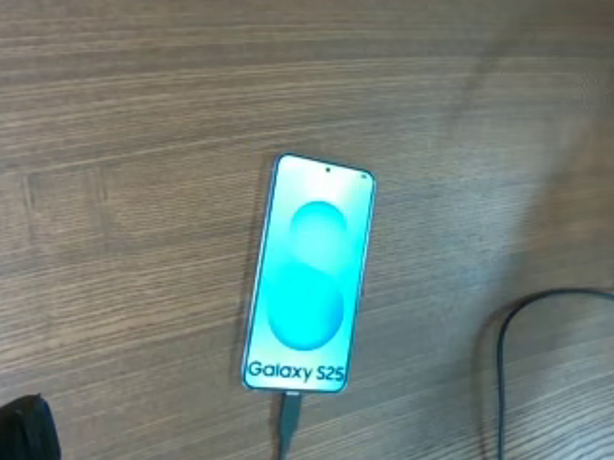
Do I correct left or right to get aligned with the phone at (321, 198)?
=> Left.
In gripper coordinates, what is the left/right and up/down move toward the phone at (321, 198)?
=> 0.029 metres left, then 0.094 metres down.
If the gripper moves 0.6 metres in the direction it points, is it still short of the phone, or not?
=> No.
